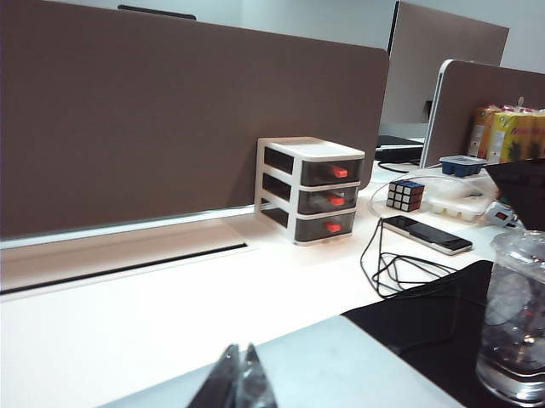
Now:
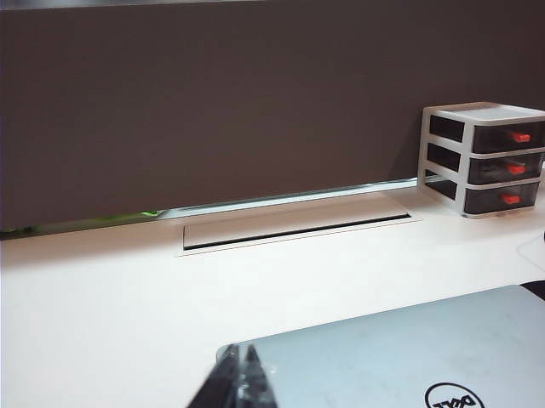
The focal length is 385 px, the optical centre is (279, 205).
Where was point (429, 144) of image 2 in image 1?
[264, 174]
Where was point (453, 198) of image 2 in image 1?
[286, 226]
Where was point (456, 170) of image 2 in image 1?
[288, 200]
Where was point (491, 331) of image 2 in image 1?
[319, 369]
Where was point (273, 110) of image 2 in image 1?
[96, 129]
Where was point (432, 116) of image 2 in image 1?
[266, 148]
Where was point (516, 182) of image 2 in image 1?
[337, 212]
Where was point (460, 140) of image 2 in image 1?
[290, 173]
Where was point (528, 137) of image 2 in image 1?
[346, 172]
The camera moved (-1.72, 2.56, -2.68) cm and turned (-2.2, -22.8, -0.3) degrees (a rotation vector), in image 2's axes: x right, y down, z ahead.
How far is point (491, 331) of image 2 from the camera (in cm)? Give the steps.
Match in image 1: (319, 369)
Lens distortion: small
Corrected for the turn = (319, 369) rotated by (2.2, 22.8, 0.3) degrees = (487, 373)
Parallax in y = 373 - 331 = 42 px
Pixels from centre = 373 - 205 = 168 px
Depth = (focal length * move down - pixels from centre * move ahead) / parallax = (385 * 2.56 - 168 * (-2.68)) / 42 = (985.6 - (-450.24)) / 42 = 1435.84 / 42 = 34.2 cm
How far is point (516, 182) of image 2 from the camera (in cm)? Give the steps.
Match in image 1: (337, 212)
Lens distortion: small
Corrected for the turn = (337, 212) rotated by (2.2, 22.8, 0.3) degrees = (514, 198)
Parallax in y = 198 - 182 = 16 px
Pixels from centre = 198 - 205 = -7 px
Depth = (focal length * move down - pixels from centre * move ahead) / parallax = (385 * 2.56 - (-7) * (-2.68)) / 16 = (985.6 - 18.76) / 16 = 966.84 / 16 = 60.4 cm
